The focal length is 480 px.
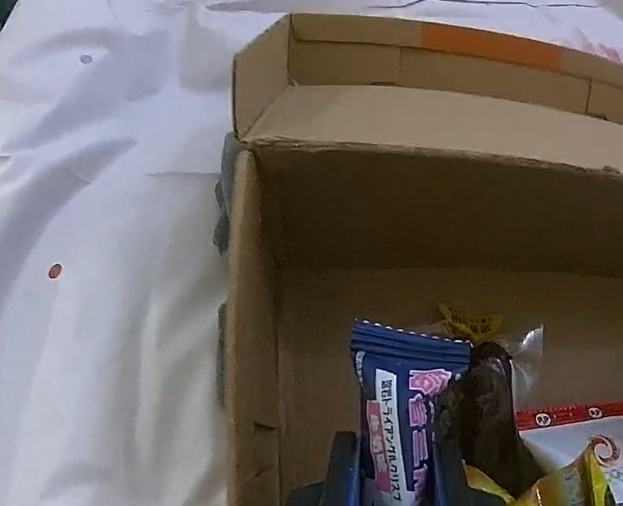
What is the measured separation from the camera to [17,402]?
9.27 inches

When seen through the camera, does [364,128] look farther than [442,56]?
No

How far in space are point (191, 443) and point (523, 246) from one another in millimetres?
188

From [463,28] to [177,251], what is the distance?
0.758 ft

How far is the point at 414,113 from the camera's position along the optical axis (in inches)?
7.43

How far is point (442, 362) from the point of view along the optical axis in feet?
0.366

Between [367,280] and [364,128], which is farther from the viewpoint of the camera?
[367,280]

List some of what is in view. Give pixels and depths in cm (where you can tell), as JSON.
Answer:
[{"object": "open cardboard box", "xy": [250, 314]}, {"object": "blue-and-white wafer packet", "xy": [401, 448], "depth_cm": 10.2}, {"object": "white-and-red bag", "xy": [619, 448], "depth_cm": 16.3}]

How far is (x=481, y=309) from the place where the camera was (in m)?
0.229

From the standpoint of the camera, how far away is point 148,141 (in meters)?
0.353

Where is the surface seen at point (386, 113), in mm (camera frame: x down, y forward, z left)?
(-56, 186, -28)

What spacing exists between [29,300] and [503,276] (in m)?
0.279

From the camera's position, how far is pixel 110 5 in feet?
1.204

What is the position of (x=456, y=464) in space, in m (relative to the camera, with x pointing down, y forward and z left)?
(0.047, 0.096, -0.032)

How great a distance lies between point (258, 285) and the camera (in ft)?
0.541

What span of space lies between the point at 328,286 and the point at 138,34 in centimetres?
29.5

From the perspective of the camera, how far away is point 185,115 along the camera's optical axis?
371mm
